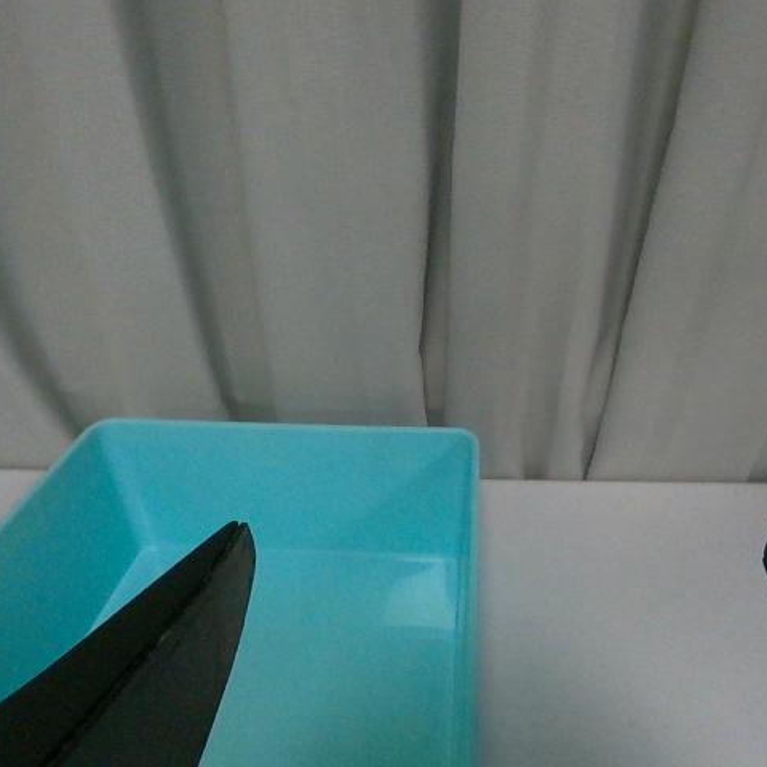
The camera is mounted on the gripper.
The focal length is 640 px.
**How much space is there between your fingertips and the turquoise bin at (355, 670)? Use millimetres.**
Approx. 301 mm

